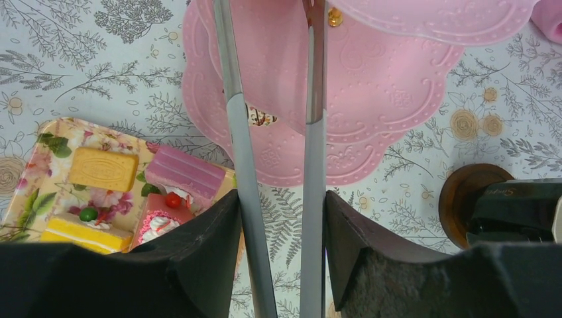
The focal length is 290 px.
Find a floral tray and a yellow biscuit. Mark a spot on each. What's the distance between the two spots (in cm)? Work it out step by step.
Floral tray: pixel (48, 197), depth ≈ 27.0 cm
Yellow biscuit: pixel (102, 169), depth ≈ 27.1 cm
Difference in the image plane ≈ 5.8 cm
Depth difference = 27.1 - 27.0 = 0.1 cm
Straight-line distance = √(difference in the image plane² + depth difference²) = √(5.8² + 0.1²) = 5.8 cm
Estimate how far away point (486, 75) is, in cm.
36.0
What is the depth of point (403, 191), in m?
0.332
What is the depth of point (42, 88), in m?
0.278
